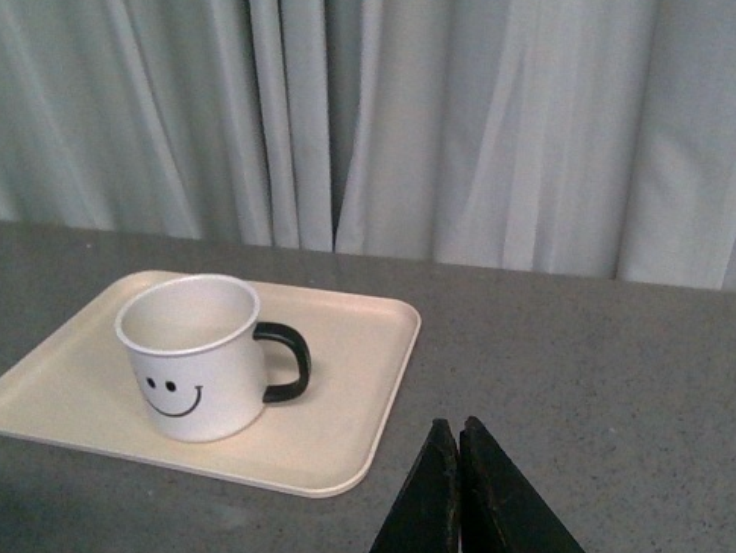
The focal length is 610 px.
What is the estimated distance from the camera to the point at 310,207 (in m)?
0.647

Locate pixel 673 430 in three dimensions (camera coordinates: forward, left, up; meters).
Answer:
(0.413, -0.218, -0.110)

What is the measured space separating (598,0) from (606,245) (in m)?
0.232

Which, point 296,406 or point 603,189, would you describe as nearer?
point 296,406

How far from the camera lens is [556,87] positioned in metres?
0.507

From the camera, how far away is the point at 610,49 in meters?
0.503

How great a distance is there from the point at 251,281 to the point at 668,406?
39.0cm

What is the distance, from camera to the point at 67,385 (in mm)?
490

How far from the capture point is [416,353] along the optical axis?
50.8cm

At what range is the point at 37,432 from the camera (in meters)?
0.445

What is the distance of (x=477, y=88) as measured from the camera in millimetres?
522

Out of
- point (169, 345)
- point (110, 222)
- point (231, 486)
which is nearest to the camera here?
point (231, 486)

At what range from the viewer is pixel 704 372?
18.34 inches

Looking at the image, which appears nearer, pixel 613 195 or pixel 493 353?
pixel 493 353

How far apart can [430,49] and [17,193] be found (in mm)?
552

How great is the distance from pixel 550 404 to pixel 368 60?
33.5cm

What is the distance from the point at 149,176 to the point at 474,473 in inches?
26.74

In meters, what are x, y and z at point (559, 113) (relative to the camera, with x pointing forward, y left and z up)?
(0.520, -0.166, 0.142)

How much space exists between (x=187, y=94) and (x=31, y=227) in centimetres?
28.8

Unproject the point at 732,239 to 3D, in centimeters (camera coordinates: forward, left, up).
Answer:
(52.4, -32.9, 3.4)

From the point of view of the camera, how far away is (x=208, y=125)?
650 mm

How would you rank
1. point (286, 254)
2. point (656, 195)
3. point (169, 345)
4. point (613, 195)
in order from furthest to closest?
point (286, 254), point (613, 195), point (656, 195), point (169, 345)

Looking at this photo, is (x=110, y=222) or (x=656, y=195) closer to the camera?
(x=656, y=195)
